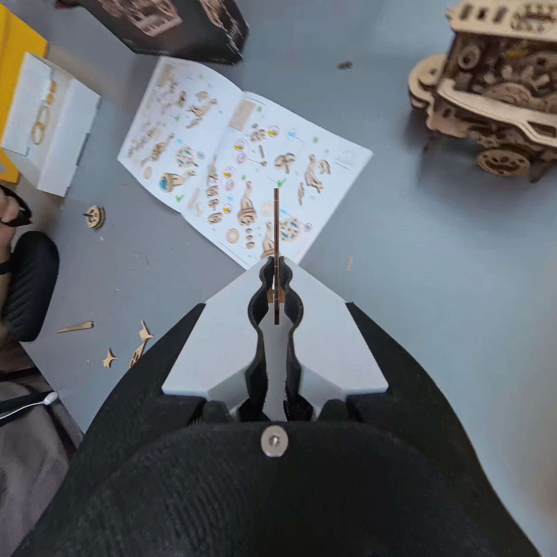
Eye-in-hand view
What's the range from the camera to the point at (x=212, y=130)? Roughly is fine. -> 0.24 m
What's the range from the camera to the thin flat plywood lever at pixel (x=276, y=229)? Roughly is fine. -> 0.15 m
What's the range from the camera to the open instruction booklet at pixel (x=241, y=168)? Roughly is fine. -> 0.23 m
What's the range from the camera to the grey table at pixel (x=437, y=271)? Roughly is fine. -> 0.16 m
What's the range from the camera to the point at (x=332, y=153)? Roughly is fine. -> 0.20 m
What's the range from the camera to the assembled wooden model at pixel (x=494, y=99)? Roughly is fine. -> 0.11 m
